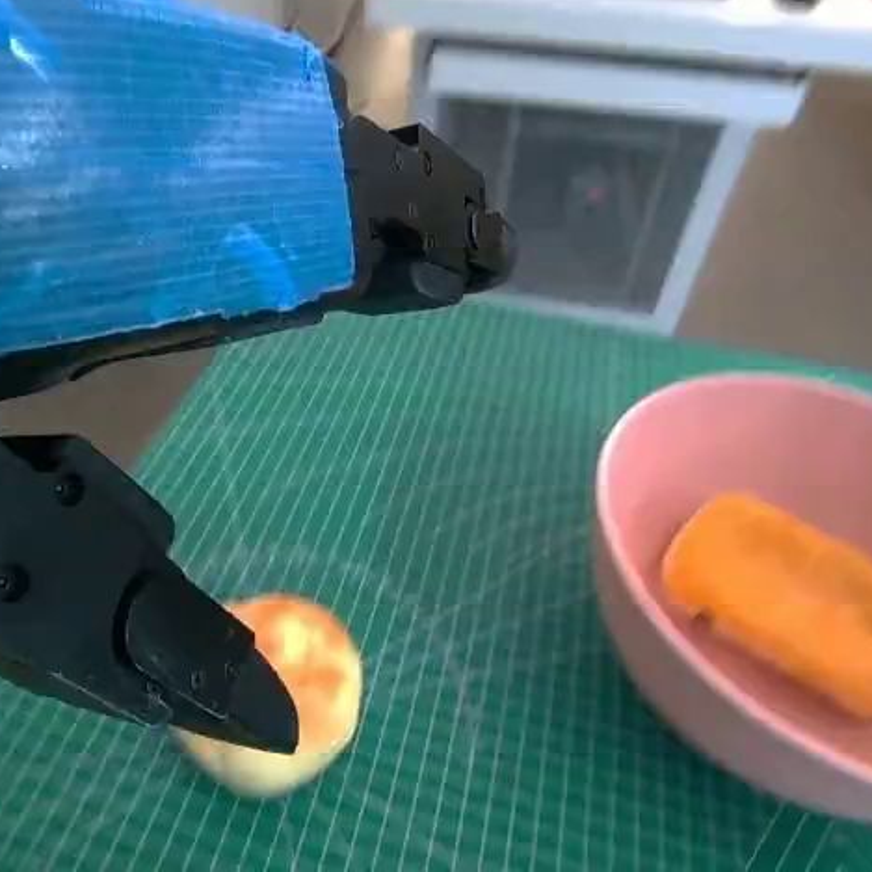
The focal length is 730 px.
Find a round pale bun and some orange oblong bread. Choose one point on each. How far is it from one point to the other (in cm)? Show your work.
Round pale bun: at (326, 683), depth ≈ 27.7 cm
Orange oblong bread: at (802, 603), depth ≈ 28.1 cm
Offset in the image plane ≈ 18.7 cm
Depth offset = 28.1 - 27.7 = 0.4 cm
Total distance = sqrt(offset in the image plane^2 + depth offset^2) = sqrt(18.7^2 + 0.4^2) = 18.7 cm
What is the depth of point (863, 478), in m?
0.332
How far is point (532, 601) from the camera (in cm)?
35.9
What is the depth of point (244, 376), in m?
0.474
